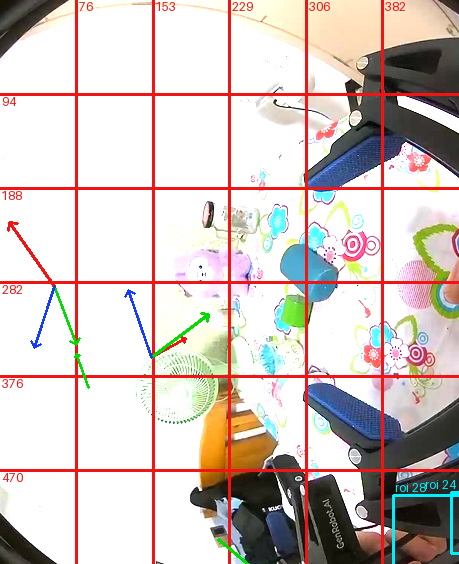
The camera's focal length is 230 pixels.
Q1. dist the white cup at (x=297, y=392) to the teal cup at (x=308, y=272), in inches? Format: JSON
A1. {"value_in": 7.7}

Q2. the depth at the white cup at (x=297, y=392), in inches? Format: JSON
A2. {"value_in": 13.2}

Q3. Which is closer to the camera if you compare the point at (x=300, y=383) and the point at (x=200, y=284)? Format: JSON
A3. {"value": "point at (x=300, y=383)"}

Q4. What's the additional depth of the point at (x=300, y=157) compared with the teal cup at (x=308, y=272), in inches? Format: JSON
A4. {"value_in": 3.3}

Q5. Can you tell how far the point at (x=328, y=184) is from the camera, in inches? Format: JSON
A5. {"value_in": 4.0}

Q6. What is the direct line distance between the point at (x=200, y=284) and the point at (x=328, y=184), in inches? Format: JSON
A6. {"value_in": 22.1}

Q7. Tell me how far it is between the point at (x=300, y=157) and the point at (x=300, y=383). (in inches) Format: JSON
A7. {"value_in": 17.6}

